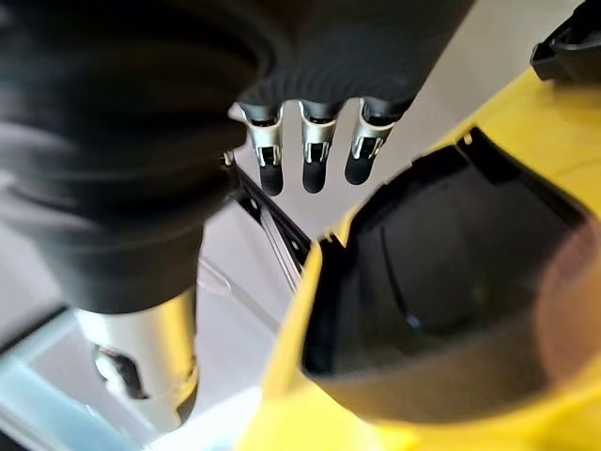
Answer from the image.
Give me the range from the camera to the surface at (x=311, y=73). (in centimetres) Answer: Looks like 7.4 centimetres.
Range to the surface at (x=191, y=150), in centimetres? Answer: Estimated at 5.9 centimetres.
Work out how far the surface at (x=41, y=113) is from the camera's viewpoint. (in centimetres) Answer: It's 4.5 centimetres away.
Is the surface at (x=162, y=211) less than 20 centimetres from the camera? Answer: Yes
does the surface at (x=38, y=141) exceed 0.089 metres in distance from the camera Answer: No
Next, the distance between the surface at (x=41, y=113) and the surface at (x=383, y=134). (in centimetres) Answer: Just about 14.2 centimetres.
